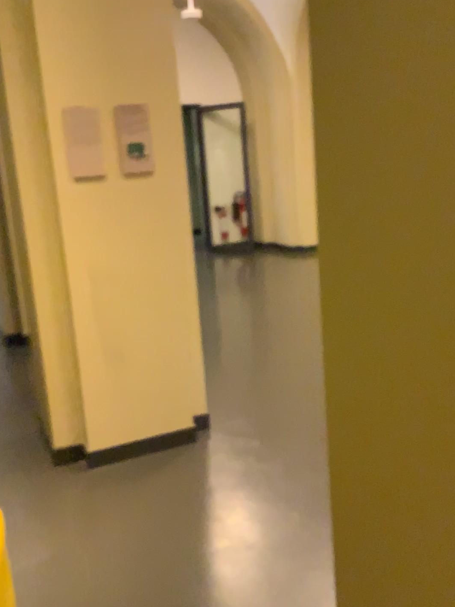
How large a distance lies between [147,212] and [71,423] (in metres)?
1.10

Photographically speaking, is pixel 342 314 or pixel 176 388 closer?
pixel 342 314

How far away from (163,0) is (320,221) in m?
2.78

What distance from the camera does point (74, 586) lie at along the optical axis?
97.2 inches

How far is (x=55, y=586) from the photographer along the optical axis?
8.14 feet

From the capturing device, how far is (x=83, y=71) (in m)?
3.09

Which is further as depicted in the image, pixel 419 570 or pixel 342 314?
pixel 342 314

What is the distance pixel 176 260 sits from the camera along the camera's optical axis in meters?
3.50

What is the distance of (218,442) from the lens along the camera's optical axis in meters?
3.59

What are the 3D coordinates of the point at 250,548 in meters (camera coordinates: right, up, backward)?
(0.09, -0.92, -2.59)

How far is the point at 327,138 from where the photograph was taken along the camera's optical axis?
2.14 ft

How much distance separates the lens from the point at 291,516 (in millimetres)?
2794

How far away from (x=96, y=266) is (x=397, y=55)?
9.35 feet

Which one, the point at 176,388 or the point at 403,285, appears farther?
the point at 176,388

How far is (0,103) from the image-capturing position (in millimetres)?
3230

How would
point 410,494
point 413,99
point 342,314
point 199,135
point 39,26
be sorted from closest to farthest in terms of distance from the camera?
point 413,99
point 410,494
point 342,314
point 39,26
point 199,135

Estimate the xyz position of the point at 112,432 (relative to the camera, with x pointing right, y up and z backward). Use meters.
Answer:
(-0.57, -0.64, -3.46)

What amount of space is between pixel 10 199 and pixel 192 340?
1.13 m

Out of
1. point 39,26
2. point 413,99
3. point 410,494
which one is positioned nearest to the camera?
point 413,99

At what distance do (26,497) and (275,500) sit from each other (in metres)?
1.14

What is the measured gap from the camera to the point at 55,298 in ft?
10.9

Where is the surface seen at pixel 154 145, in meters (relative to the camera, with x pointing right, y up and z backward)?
(-0.34, 0.74, -3.25)

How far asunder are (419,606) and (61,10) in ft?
9.80
